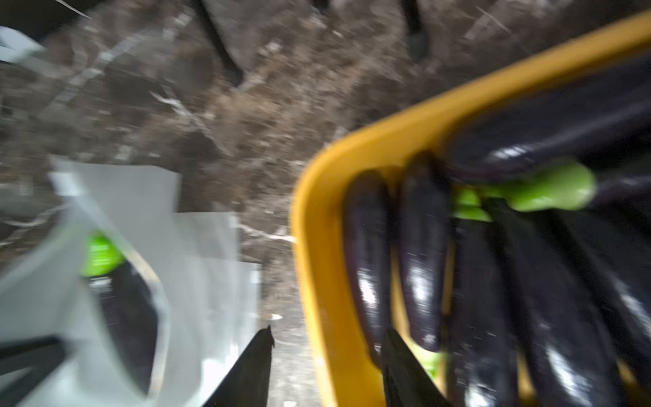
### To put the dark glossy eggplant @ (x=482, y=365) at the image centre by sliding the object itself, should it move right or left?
Left

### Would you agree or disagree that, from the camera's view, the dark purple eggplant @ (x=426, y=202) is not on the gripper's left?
Agree

